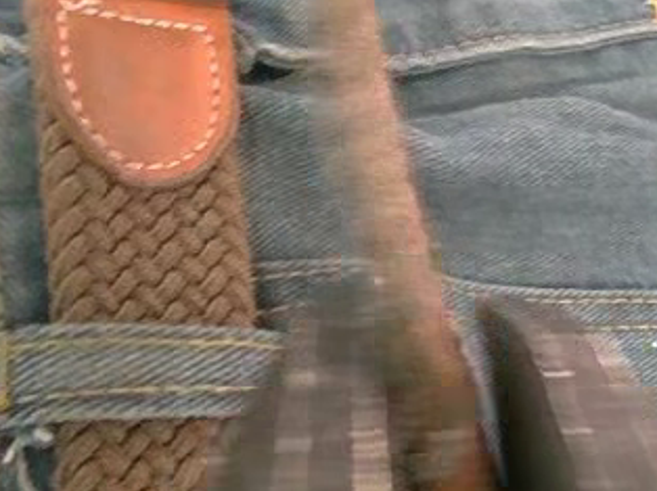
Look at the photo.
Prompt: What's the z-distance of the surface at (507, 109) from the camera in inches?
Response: Looks like 7.3 inches.

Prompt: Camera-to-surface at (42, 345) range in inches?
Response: 4.7 inches from the camera.

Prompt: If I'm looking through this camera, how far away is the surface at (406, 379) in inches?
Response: I'd estimate 3.0 inches.

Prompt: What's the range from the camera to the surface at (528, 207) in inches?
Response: Somewhere near 7.0 inches.

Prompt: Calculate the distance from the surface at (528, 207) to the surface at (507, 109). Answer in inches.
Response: Just about 1.0 inches.

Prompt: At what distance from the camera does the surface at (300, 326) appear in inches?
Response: Roughly 3.3 inches from the viewpoint.

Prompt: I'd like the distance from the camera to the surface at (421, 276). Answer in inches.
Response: Depth: 3.4 inches.

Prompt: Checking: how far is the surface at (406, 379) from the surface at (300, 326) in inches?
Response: Just about 0.5 inches.

